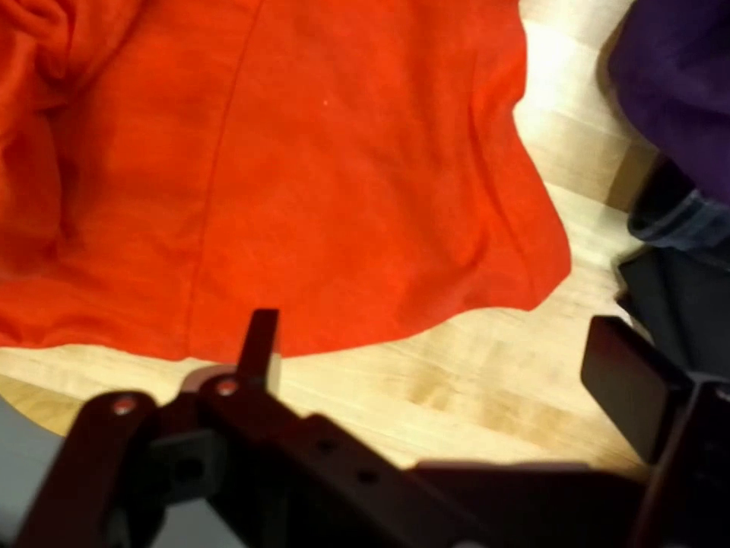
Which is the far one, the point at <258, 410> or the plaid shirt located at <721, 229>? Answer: The plaid shirt located at <721, 229>.
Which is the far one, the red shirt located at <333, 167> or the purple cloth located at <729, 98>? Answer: The red shirt.
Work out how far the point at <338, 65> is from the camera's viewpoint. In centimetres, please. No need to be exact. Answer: Around 22 cm.
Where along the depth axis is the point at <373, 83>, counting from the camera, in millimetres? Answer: Around 226 mm.
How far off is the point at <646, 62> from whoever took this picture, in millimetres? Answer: Around 204 mm.
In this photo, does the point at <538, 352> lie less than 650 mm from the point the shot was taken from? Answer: Yes.
